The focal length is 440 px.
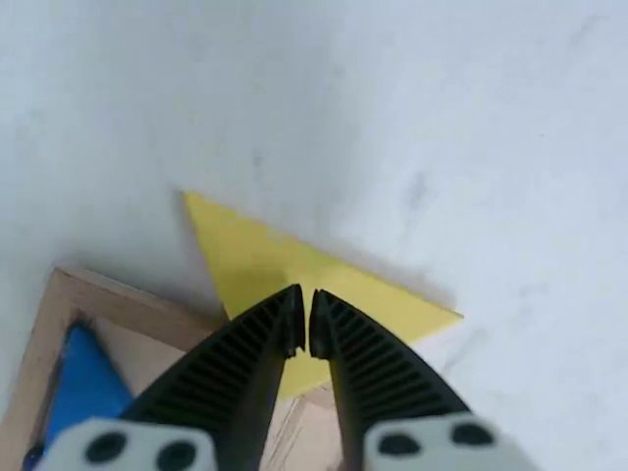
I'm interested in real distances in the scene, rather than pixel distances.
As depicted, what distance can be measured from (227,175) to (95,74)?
0.053 m

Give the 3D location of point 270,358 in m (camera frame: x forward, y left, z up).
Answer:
(0.106, 0.013, -0.029)

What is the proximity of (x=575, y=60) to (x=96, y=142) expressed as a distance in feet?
0.530

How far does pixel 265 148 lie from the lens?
149 millimetres

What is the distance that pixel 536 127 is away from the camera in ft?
0.494

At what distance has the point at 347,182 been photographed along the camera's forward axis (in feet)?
0.499

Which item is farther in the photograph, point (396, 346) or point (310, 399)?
point (310, 399)

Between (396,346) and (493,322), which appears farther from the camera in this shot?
(493,322)

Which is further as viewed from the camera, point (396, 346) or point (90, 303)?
point (90, 303)

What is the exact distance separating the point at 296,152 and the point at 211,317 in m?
0.065

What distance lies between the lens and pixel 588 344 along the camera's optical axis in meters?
0.163

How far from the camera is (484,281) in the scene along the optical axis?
15.8cm

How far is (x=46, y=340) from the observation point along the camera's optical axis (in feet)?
0.477

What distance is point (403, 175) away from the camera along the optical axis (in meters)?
0.153

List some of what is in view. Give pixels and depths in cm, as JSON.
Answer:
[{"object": "flat yellow triangle", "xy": [246, 255], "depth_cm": 15.3}]

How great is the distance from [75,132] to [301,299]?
9.4 centimetres

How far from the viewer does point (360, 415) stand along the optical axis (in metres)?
0.084

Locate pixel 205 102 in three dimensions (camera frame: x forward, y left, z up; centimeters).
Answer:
(14.6, 3.9, 4.4)
